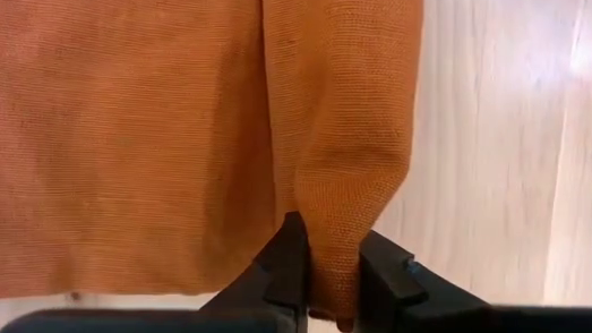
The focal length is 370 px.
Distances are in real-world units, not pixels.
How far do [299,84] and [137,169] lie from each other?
56mm

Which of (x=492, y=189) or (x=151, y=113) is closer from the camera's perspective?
(x=151, y=113)

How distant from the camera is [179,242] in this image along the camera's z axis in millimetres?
114

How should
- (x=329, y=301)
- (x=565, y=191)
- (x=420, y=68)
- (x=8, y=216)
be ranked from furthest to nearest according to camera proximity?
(x=565, y=191)
(x=420, y=68)
(x=8, y=216)
(x=329, y=301)

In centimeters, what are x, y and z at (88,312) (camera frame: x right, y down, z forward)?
(-2.0, 1.4, 3.5)

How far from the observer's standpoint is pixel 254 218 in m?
0.123

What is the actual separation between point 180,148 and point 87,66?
36 mm

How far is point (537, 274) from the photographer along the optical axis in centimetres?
16.8

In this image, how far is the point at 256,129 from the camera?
12.0 centimetres

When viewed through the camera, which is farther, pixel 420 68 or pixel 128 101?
pixel 420 68

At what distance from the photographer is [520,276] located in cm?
16.4

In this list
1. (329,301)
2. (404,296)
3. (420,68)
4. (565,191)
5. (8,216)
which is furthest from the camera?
(565,191)

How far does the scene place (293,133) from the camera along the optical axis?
0.104 metres

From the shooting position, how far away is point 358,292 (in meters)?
0.078

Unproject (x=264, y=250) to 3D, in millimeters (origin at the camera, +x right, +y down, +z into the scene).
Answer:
(-7, 18, 79)

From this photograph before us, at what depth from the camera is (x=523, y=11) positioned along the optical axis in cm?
14.8

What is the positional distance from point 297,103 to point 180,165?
0.136ft

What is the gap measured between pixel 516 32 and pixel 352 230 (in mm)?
118

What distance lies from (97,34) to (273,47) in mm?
52

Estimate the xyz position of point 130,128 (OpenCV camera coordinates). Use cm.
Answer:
(-5.0, -1.2, 11.0)

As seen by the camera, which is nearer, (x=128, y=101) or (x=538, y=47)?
(x=128, y=101)

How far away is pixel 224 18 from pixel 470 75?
0.094 metres

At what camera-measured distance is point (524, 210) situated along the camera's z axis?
0.526 ft
